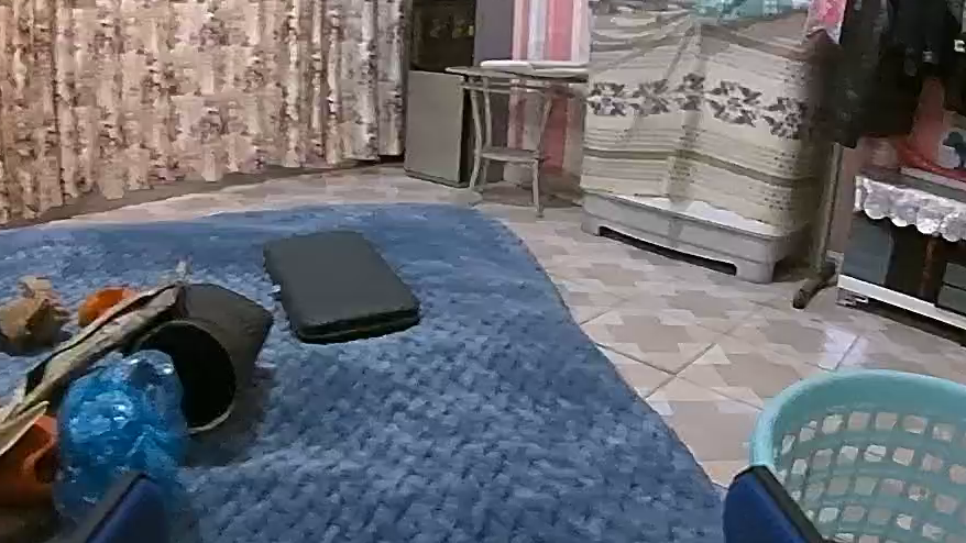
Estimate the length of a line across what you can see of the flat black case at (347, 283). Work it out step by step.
Actual size ≈ 8.5 cm
Edges: (276, 296), (398, 274)
Size in pixels = √((398 - 276)² + (296 - 274)²) = 124 px
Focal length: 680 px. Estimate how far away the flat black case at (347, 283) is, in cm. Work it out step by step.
Depth = focal length × actual size / size in pixels = 680 × 8.5 / 124 = 46.6 cm
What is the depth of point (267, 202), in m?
2.637
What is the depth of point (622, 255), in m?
2.179
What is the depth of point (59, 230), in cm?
55.8
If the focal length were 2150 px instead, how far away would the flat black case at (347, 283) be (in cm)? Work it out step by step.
Depth = focal length × actual size / size in pixels = 2150 × 8.5 / 124 = 147.4 cm
